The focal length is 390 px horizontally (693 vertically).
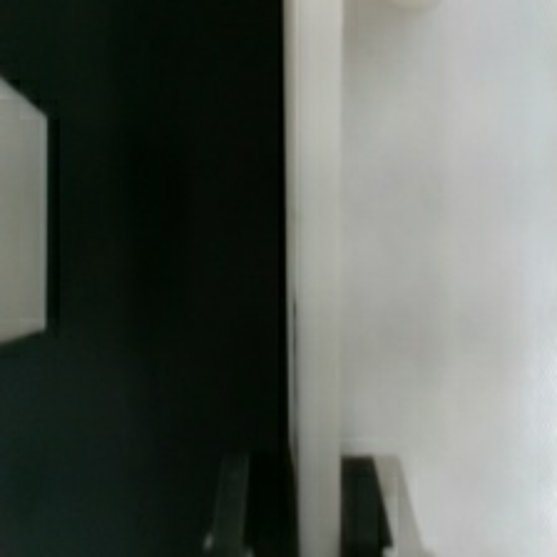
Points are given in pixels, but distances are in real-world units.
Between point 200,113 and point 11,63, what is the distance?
47 millimetres

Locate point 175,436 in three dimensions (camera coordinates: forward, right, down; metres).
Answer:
(0.101, -0.028, 0.024)

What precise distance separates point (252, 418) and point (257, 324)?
0.046 ft

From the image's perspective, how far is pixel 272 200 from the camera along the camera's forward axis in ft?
0.345

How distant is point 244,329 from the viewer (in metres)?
0.104

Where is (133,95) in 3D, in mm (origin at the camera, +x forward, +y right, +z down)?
(101, -38, -26)

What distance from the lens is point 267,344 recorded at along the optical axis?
0.344 feet

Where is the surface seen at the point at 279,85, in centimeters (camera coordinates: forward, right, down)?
(10.6, -0.1, -2.9)

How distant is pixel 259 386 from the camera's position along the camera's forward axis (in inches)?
4.11

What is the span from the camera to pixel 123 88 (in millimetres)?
100

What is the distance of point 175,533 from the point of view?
0.332ft

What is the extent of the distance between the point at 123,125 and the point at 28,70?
0.078 ft

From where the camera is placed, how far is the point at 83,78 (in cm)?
9.9

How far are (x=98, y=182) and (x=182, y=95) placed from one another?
2.5 cm

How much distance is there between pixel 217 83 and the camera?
0.103m

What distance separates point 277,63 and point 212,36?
0.017 m

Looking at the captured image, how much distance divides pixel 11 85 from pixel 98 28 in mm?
22

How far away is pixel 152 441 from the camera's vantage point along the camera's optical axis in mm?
101
